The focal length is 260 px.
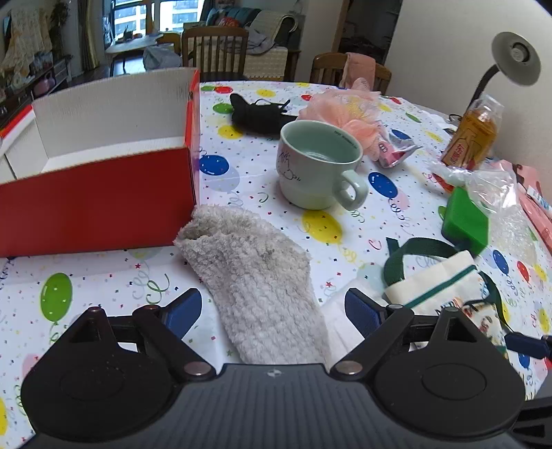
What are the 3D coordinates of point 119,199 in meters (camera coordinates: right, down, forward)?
(-0.116, -0.023, 0.170)

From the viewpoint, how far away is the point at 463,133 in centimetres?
30.1

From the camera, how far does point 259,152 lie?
13.58 inches

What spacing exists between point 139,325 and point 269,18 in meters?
2.336

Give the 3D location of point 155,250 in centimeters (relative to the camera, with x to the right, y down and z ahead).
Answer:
(-11.1, 1.9, 22.5)

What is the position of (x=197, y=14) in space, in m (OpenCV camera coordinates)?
(-1.300, -3.688, 3.125)

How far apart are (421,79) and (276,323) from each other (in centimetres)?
116.5

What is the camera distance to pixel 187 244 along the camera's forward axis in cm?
19.2

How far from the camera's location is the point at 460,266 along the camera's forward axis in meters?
0.212

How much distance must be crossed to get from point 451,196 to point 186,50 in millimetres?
1704

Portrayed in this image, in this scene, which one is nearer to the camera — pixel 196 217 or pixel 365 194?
pixel 196 217

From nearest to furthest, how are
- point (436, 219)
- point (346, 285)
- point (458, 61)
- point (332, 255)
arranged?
point (346, 285)
point (332, 255)
point (436, 219)
point (458, 61)

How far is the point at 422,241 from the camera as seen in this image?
258 millimetres

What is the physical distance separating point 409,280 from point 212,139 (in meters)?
0.314

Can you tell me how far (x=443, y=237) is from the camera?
11.36 inches

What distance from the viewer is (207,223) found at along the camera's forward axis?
0.633ft

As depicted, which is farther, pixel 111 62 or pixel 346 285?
pixel 111 62

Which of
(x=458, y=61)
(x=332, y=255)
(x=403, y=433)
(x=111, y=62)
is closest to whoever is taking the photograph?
(x=403, y=433)

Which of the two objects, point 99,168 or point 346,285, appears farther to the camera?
point 346,285

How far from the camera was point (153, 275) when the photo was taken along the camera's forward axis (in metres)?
0.209

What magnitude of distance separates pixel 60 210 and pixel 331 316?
240mm

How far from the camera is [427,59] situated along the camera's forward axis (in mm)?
761

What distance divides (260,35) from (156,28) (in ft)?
9.911
